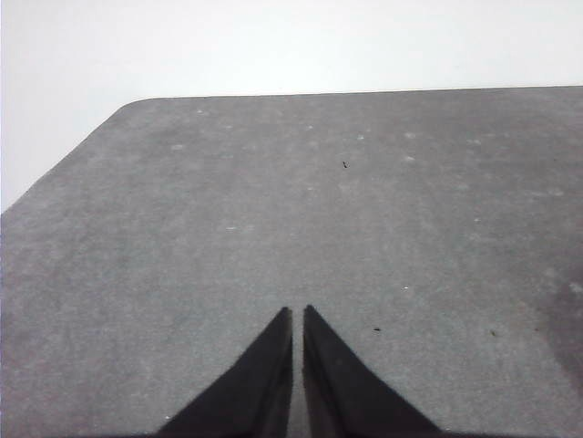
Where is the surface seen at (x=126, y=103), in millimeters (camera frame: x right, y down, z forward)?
(-295, -198, 711)

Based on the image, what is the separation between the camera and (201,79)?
0.689 meters

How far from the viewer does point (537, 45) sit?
67.5cm

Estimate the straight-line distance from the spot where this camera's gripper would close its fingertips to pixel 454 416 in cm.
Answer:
14.6

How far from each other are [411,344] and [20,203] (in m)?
0.401

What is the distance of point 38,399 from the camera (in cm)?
23.4

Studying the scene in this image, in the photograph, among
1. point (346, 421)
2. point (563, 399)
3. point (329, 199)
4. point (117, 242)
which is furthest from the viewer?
point (329, 199)

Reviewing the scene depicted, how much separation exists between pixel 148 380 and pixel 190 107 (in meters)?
0.518

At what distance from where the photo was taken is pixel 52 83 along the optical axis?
680mm

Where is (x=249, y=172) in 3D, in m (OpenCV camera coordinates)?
(-0.056, -0.053, 0.467)

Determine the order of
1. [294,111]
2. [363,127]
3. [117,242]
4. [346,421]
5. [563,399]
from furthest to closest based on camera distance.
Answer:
[294,111] → [363,127] → [117,242] → [563,399] → [346,421]

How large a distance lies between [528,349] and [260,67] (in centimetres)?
57.6

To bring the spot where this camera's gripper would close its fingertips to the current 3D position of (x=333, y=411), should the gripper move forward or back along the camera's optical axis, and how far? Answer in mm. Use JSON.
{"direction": "back", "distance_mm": 49}

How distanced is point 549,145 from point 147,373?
50.8cm

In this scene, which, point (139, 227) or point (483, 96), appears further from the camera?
point (483, 96)

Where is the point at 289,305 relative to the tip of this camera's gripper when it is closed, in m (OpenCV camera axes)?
(-0.007, 0.031, 0.168)

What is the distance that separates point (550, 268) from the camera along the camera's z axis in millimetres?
316

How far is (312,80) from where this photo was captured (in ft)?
2.282

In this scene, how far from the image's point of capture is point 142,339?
0.880ft

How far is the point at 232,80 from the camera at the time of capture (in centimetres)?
69.2

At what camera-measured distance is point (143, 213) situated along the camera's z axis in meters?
0.399

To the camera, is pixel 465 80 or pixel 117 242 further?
pixel 465 80

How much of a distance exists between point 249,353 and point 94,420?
180 millimetres

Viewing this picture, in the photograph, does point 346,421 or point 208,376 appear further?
point 208,376

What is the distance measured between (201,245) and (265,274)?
6.9 cm

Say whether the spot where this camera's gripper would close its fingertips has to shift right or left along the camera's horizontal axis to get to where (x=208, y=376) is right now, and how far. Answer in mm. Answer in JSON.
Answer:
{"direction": "left", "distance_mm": 54}

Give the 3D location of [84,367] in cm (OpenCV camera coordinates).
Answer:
(-13.0, 9.0, 25.2)
